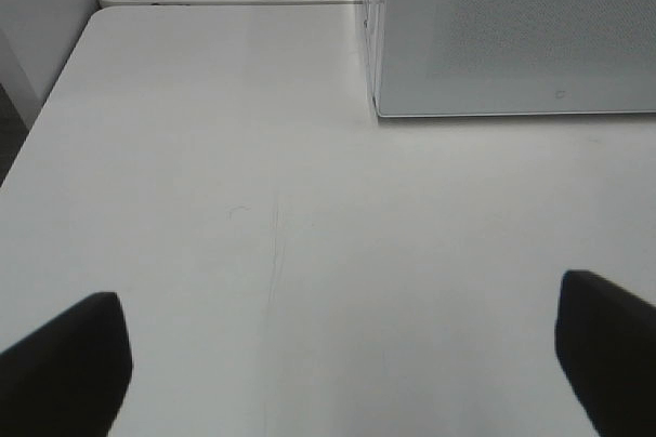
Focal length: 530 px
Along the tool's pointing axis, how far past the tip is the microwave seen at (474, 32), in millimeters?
373 mm.
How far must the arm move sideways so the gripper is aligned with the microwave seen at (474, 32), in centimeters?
11.7 cm to the right.
